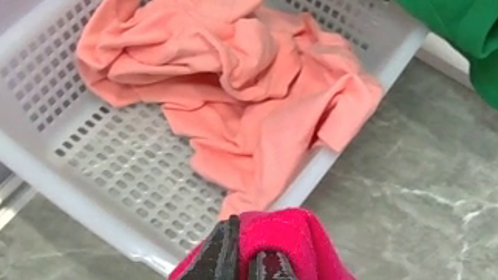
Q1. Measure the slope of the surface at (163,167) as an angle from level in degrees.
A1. 1°

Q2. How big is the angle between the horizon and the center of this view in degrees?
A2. 61°

